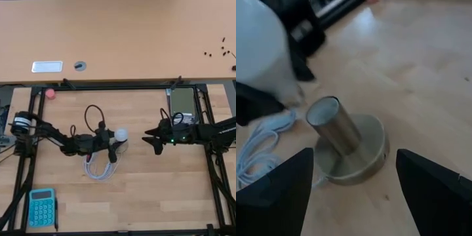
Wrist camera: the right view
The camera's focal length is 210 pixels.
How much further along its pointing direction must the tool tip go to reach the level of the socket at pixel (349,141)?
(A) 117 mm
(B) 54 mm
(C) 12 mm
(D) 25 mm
A

